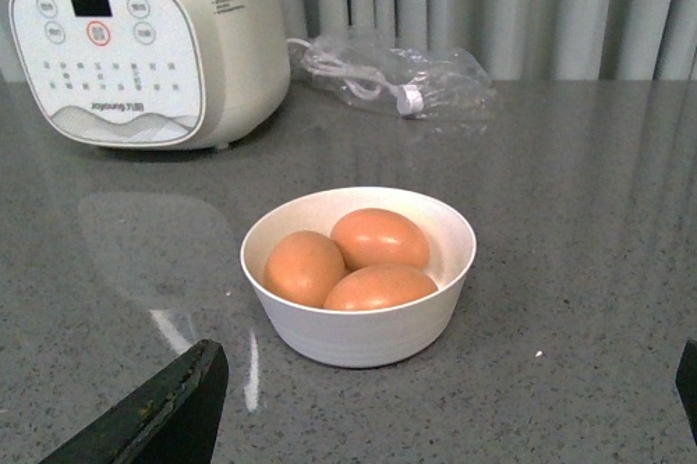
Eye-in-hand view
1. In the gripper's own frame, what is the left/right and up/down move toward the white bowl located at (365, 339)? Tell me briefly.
Move the gripper 2 cm left and 10 cm down.
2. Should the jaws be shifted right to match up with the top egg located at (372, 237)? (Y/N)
N
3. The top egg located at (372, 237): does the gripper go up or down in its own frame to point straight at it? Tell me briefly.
It's down in the gripper's frame.
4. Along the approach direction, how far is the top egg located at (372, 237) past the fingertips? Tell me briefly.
Close to 18 cm.
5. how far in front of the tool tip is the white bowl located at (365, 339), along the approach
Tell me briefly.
Approx. 11 cm.
